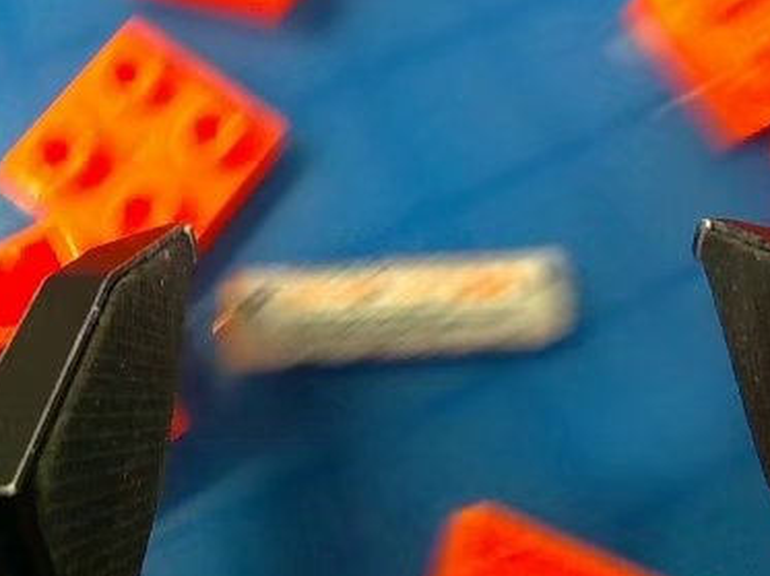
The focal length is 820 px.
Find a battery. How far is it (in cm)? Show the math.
Pixel: (484, 302)
Opposite edges: (216, 322), (575, 295)
Apparent span = √((575 - 216)² + (322 - 295)²) = 360 px
Real span ≈ 5.6 cm
Distance from the camera = focal length × real span / apparent span = 820 × 5.6 / 360 = 12.8 cm
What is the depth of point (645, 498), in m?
0.117
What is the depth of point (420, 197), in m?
0.133
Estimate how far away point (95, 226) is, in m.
0.123
